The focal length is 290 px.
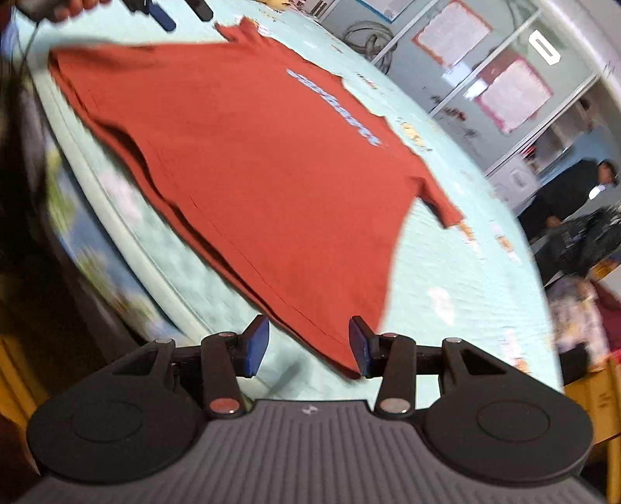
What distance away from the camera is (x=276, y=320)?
7.00 inches

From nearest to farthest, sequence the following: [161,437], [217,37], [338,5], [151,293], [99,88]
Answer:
[161,437] < [151,293] < [99,88] < [217,37] < [338,5]

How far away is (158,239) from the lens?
0.533ft

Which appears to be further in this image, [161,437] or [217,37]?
[217,37]

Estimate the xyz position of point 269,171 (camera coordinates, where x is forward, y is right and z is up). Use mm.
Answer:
(253, -37, 74)

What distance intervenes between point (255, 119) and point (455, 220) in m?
0.421

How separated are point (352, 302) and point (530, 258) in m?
1.243

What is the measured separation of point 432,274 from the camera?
0.341 metres

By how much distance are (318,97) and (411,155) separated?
245 mm

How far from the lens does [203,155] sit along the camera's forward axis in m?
0.215

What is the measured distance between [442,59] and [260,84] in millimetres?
2256

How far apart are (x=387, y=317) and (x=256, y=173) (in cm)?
17.0

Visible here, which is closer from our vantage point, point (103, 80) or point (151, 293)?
point (151, 293)

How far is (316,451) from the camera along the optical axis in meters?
0.042

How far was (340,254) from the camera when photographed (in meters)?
0.242

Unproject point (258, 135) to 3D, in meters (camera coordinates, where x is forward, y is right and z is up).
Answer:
(0.277, -0.054, 0.120)

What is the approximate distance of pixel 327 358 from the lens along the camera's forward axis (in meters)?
0.186

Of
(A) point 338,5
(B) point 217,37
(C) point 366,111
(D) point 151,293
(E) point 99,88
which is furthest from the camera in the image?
(A) point 338,5

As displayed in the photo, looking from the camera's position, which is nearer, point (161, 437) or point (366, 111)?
point (161, 437)

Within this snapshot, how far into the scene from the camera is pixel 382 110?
706mm

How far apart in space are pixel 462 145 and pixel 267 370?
8.127ft

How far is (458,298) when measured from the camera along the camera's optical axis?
1.159 feet

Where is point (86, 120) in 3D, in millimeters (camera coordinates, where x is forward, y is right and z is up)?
(159, -178, 105)
